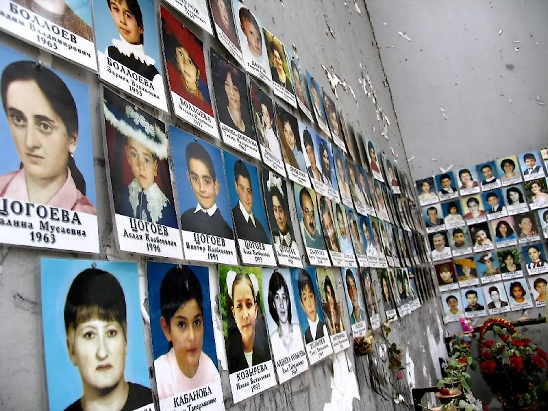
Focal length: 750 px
The span of the photograph of girl at x=187, y=74 along its longest direction is 0.3 m.
Measured from the camera, the closer of the photograph of woman at x=282, y=320 and the photo in plastic sleeve at x=140, y=179 is the photo in plastic sleeve.
Judging from the image, the photo in plastic sleeve at x=140, y=179 is about 0.3 m long.
The object referred to as the portrait photo at x=245, y=326 is roughly 0.3 m long.
From where the picture was taken, the photograph of girl at x=187, y=74 is about 1.7 m away.
